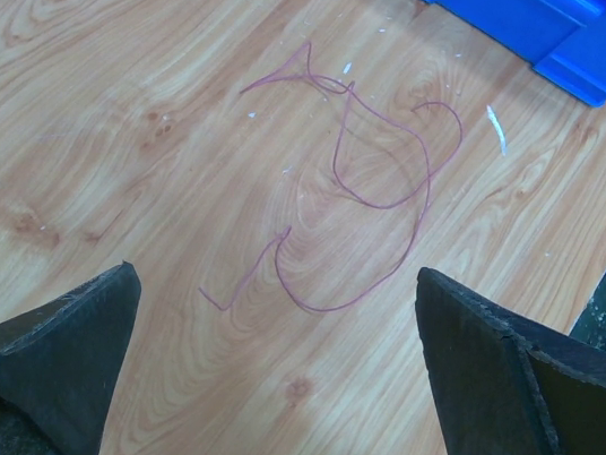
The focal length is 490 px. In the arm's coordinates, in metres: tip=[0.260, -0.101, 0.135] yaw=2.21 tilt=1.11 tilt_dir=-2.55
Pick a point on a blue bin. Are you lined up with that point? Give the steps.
Blue bin: pixel (600, 9)
Going straight down, the gripper lands at: (251, 302)
Offset right in the picture: about 0.182 m
Offset up in the picture: about 0.155 m
Picture right, in the arm's axes = (cos(yaw), sin(yaw)) = (cos(2.21), sin(2.21)) = (-0.597, 0.803)
Picture up, in the arm's axes = (-sin(yaw), cos(yaw)) = (-0.803, -0.597)
Move = offset right * picture right + offset up * picture up = 0.182 * (-0.597, 0.803) + 0.155 * (-0.803, -0.597) = (-0.233, 0.054) m
Goal = tip + move = (0.260, -0.101) + (-0.233, 0.054) = (0.027, -0.047) m
Distance to move = sqrt((-0.233)^2 + 0.054^2) = 0.239 m
Lined up (within 0.02 m)? 0.239 >= 0.02, so no
